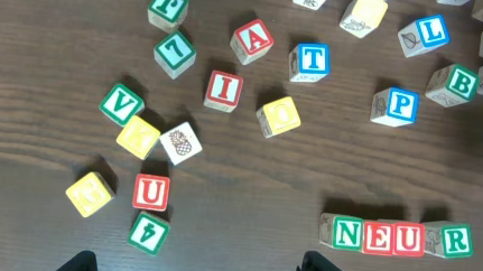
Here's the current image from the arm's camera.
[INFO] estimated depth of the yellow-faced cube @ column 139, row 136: 0.332 m
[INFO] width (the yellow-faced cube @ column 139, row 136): 0.030 m
